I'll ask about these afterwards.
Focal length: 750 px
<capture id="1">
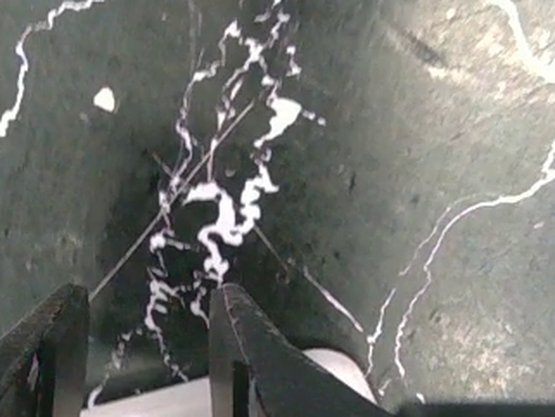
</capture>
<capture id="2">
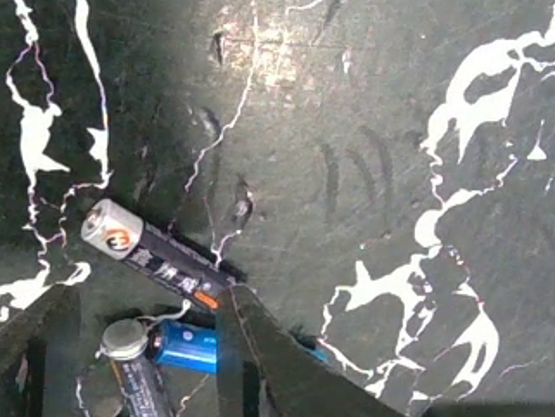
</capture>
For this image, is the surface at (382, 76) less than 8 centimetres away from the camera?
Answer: no
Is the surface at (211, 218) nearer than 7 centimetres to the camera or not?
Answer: no
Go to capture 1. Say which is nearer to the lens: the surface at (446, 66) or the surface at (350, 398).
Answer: the surface at (350, 398)
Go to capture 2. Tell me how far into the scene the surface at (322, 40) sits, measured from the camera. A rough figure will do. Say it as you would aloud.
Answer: fifteen centimetres
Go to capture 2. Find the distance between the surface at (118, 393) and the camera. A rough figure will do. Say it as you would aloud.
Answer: nineteen centimetres
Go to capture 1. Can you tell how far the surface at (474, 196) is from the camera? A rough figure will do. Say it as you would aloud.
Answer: fifteen centimetres
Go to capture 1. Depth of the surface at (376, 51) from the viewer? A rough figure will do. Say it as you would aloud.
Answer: fifteen centimetres
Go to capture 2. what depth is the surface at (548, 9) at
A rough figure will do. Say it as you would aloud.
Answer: sixteen centimetres
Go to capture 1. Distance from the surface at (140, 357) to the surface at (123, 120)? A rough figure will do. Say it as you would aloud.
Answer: five centimetres
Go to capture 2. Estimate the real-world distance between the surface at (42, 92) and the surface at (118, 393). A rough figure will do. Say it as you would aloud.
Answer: eight centimetres
